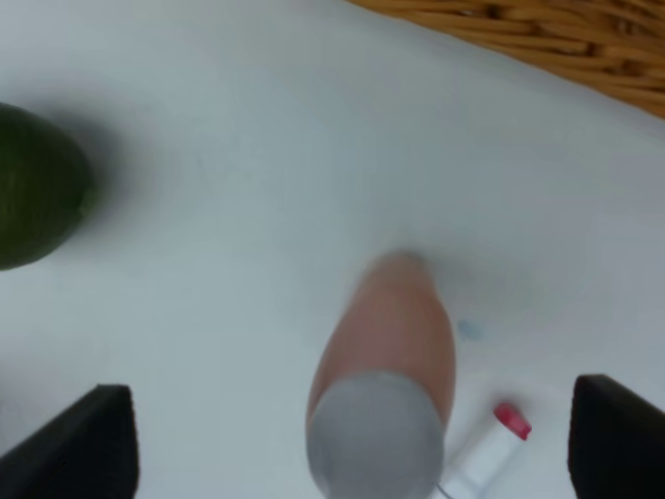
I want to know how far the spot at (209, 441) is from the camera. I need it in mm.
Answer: around 245 mm
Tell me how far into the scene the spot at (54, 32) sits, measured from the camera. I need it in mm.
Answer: around 242 mm
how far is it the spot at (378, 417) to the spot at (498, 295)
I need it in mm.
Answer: around 117 mm
